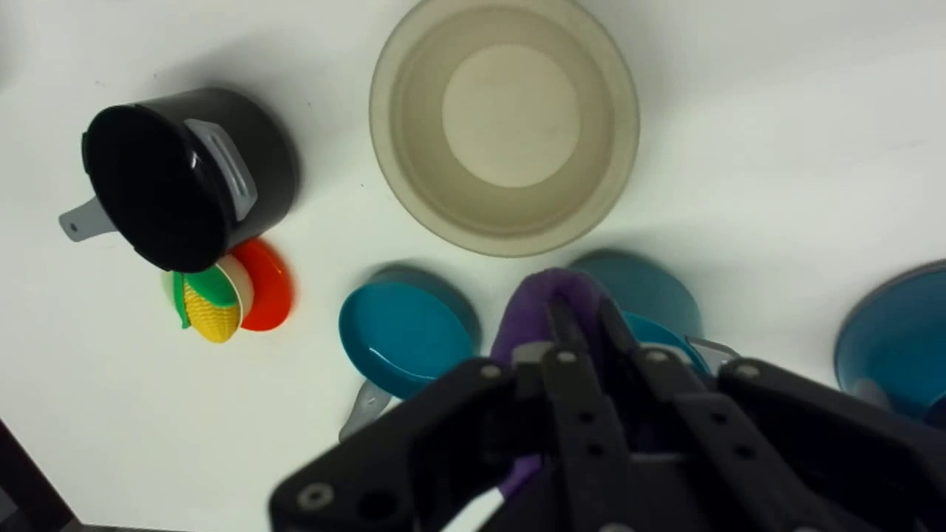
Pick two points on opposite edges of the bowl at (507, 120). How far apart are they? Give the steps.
Actual size ≈ 15.3 cm
Edge pixels: (371, 128), (638, 128)
Size in pixels = 638 − 371 = 267 px
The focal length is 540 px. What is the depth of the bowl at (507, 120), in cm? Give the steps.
Distance from the camera = focal length × actual size / size in pixels = 540 × 15.3 / 267 = 30.9 cm
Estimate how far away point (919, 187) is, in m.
0.29
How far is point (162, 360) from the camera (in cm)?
56.2
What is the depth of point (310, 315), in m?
0.47
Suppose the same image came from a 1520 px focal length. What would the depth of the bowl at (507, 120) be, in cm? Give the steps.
Distance from the camera = focal length × actual size / size in pixels = 1520 × 15.3 / 267 = 87.1 cm
